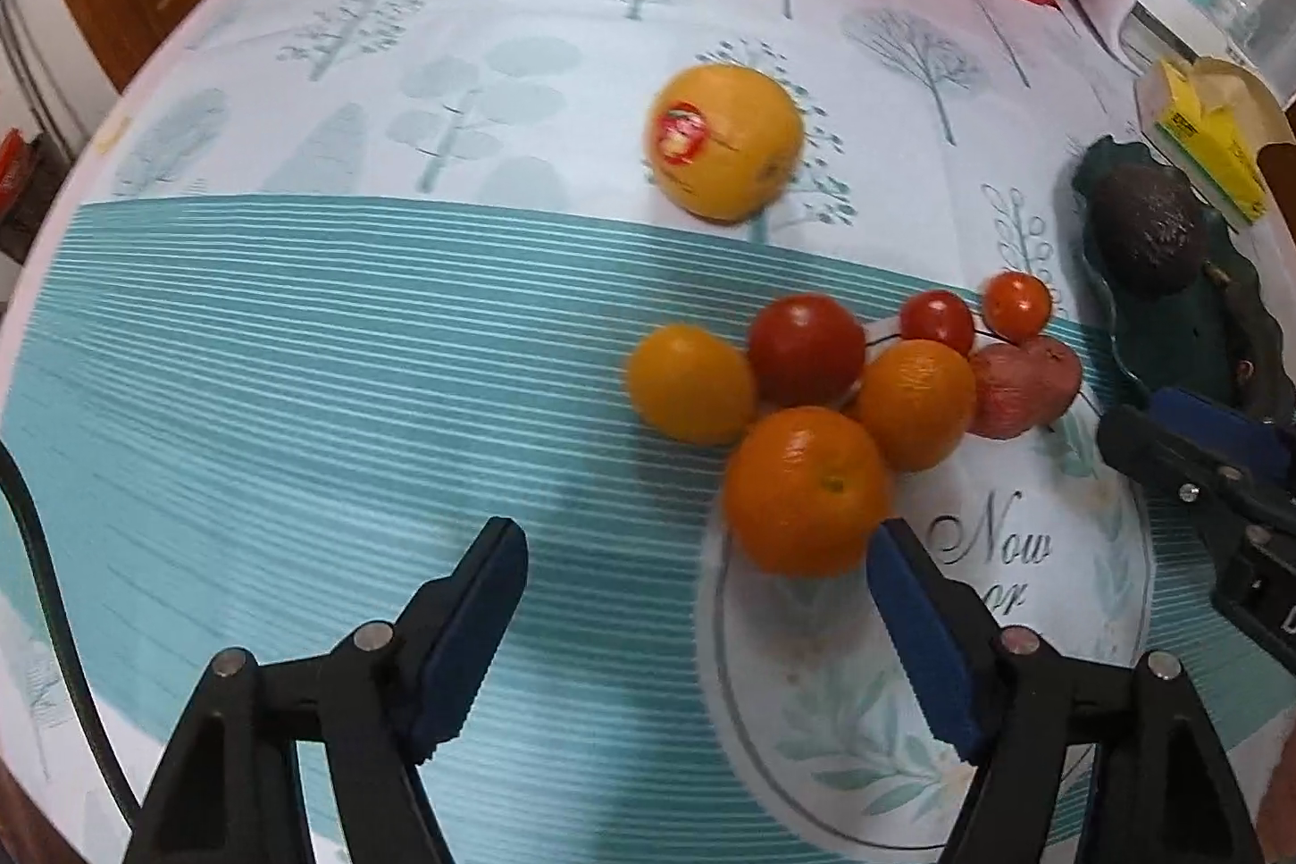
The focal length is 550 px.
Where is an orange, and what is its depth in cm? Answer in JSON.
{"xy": [805, 482], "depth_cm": 12.4}
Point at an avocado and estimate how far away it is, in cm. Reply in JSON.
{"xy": [1147, 224], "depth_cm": 17.1}
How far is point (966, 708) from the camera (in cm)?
6.1
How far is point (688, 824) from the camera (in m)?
0.12
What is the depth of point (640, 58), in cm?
21.3
